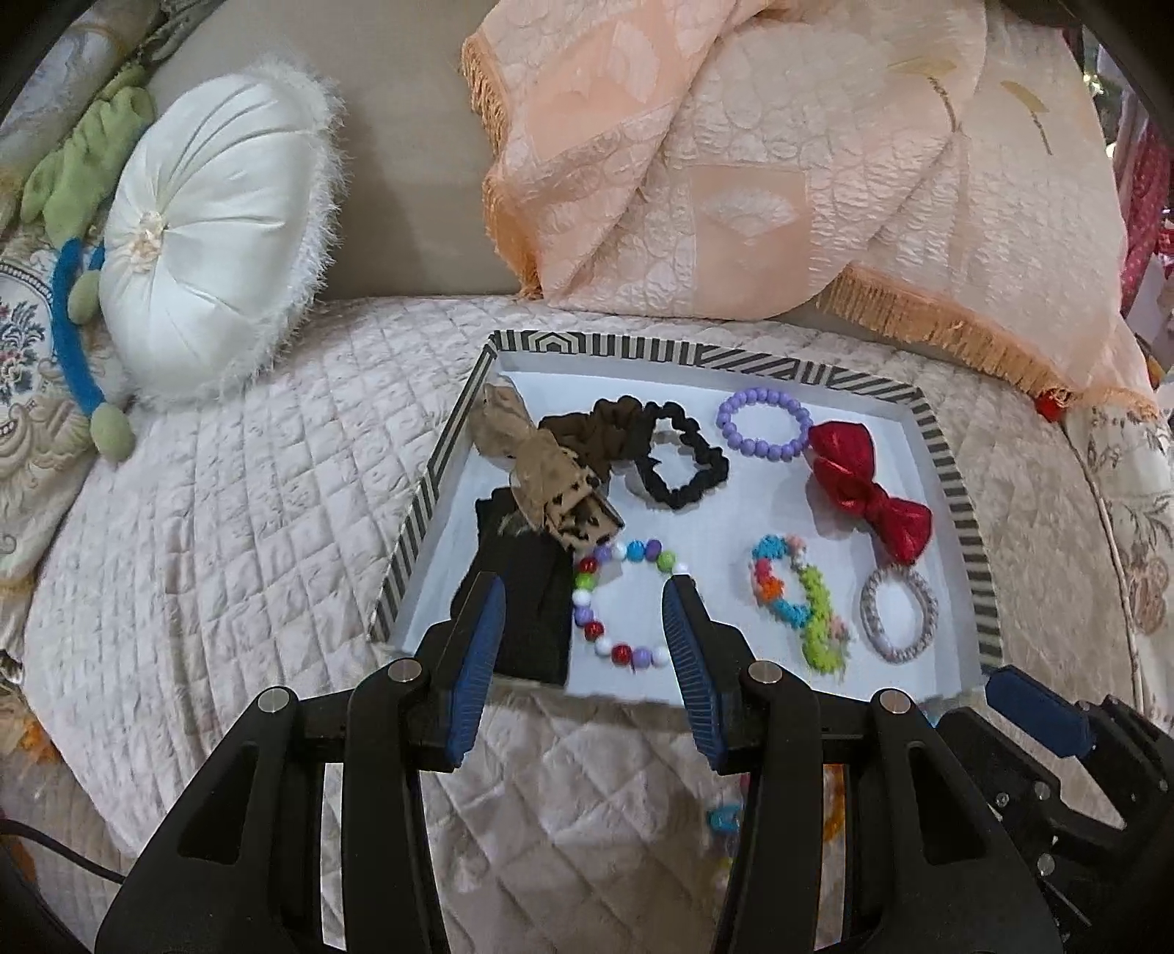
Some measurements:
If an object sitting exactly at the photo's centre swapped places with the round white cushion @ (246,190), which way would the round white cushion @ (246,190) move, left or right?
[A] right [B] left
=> A
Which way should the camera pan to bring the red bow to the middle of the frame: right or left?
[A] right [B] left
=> A
